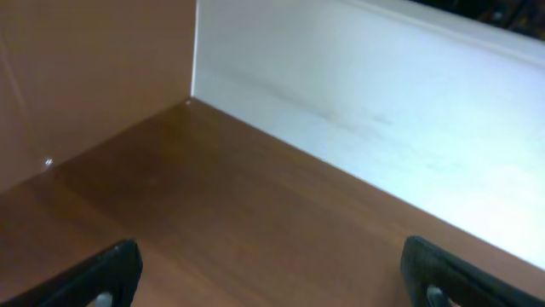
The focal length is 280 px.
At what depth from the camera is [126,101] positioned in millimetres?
621

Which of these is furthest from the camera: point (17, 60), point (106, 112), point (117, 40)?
point (106, 112)

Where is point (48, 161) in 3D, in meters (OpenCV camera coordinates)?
(-0.426, 0.014, 0.519)

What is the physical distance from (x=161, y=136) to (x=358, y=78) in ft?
1.549

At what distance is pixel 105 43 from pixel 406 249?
0.607 metres

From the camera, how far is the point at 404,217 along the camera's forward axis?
24.81 inches

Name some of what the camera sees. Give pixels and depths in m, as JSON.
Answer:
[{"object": "brown wall", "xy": [85, 77], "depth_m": 0.512}, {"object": "white wall", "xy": [366, 101], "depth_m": 0.603}]

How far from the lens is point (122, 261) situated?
84 mm

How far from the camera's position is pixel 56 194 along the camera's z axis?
0.485 metres

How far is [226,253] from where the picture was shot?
470 millimetres

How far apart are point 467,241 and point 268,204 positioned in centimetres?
45.9

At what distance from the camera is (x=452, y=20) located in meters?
0.478

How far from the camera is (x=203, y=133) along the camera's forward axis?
704 millimetres

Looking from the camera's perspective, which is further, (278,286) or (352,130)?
(352,130)

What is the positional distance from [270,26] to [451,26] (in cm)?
35.4

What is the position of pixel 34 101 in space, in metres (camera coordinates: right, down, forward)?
(-0.396, -0.088, 0.453)

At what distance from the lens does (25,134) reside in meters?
0.462

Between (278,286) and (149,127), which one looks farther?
(149,127)
